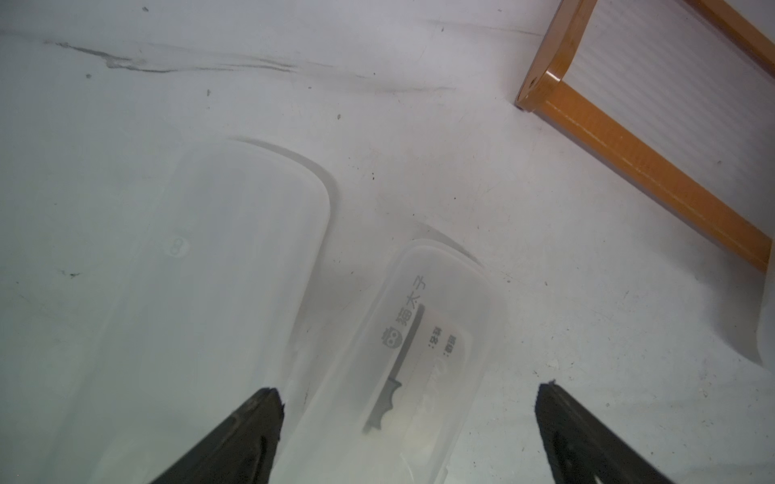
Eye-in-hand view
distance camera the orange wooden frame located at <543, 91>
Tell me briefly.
7 inches, roughly.
